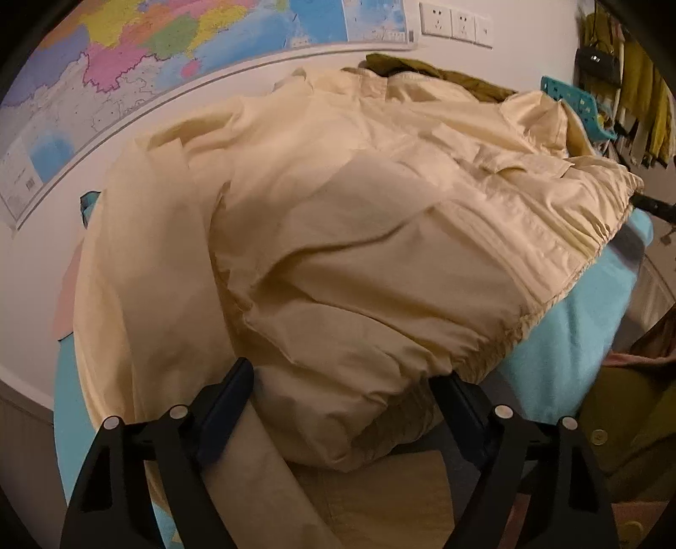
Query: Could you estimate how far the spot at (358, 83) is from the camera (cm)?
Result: 33.7 cm
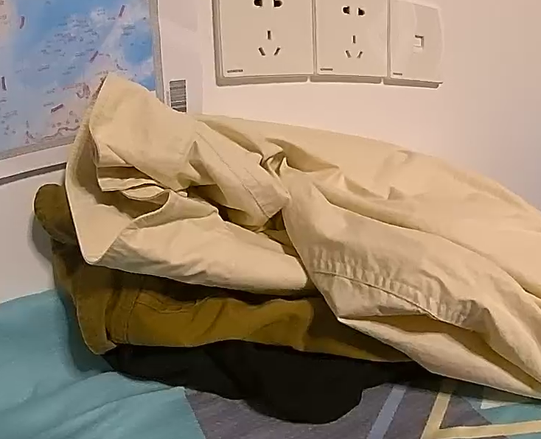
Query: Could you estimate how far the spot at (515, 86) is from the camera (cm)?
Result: 52.1 cm
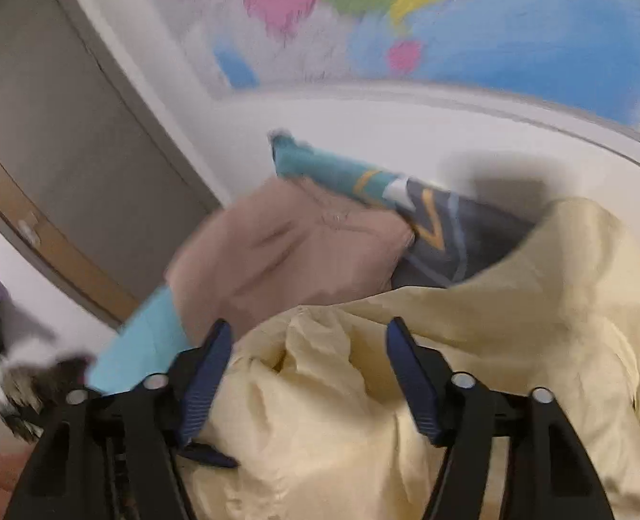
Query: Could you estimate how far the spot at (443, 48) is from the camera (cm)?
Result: 16.9 cm
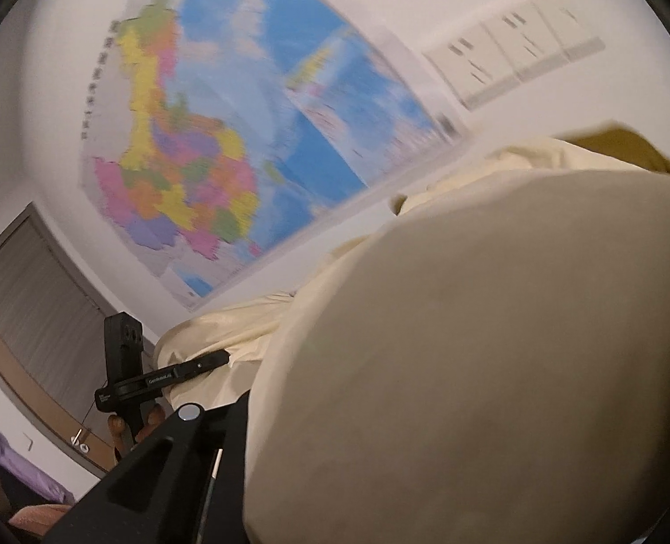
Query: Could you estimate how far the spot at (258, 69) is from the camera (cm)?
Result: 28.6 cm
